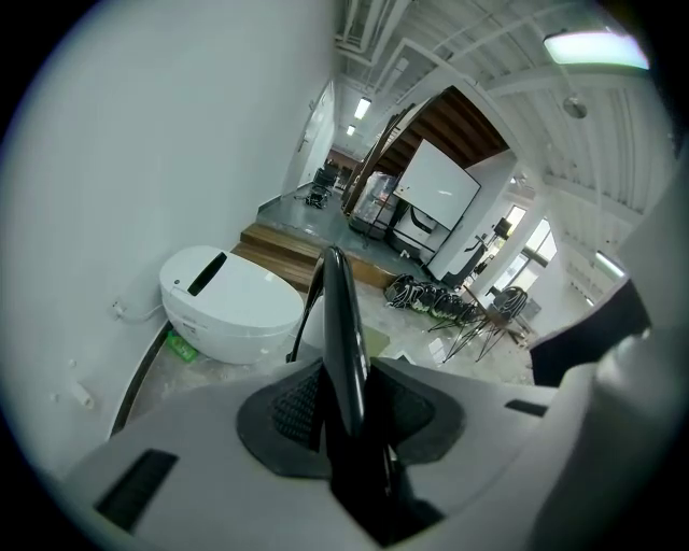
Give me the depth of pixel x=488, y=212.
About 74.2 in.
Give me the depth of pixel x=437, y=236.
About 106.9 in.
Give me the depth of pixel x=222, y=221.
About 41.0 in.
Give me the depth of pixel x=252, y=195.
About 55.3 in.
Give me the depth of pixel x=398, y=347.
About 60.2 in.
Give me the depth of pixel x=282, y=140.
About 56.6 in.
